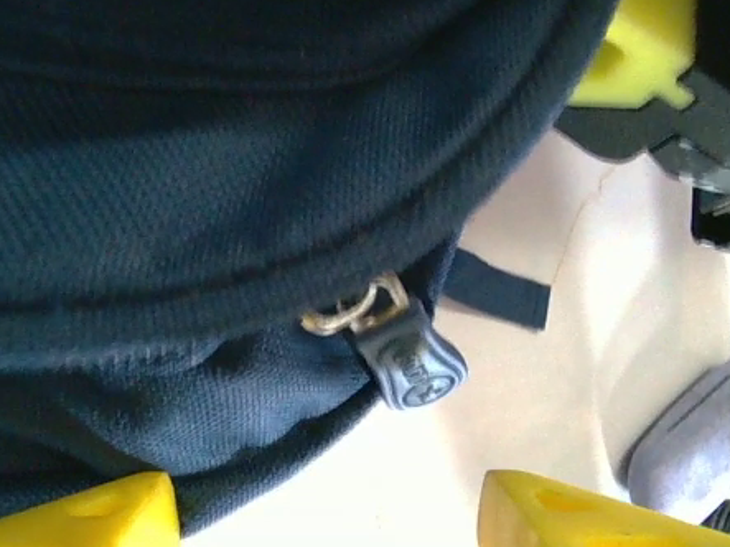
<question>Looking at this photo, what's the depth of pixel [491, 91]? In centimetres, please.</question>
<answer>6.5 cm</answer>
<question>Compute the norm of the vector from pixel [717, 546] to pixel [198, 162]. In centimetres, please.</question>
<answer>6.7 cm</answer>
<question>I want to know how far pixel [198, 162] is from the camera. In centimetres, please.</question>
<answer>6.0 cm</answer>
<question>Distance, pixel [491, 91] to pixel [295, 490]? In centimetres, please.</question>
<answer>21.9 cm</answer>
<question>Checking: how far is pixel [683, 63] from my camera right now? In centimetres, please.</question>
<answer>8.1 cm</answer>
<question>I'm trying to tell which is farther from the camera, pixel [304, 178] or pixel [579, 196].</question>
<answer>pixel [579, 196]</answer>
